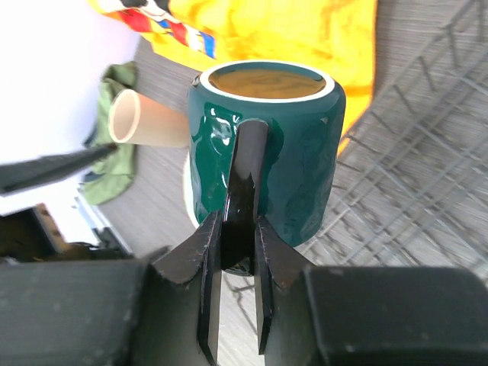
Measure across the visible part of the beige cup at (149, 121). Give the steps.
Real size ≈ 7.6 cm
Opposite edges: (147, 144), (152, 99)
Apparent size = √((152 - 147)² + (144 - 99)²) = 45 px
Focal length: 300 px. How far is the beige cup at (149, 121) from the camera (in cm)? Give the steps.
Distance = focal length × real size / apparent size = 300 × 7.6 / 45 = 50.7 cm
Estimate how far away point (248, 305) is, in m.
0.452
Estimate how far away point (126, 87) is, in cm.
71.7
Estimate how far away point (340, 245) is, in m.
0.370
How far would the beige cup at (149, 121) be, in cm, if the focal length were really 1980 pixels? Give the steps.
Distance = focal length × real size / apparent size = 1980 × 7.6 / 45 = 334.4 cm
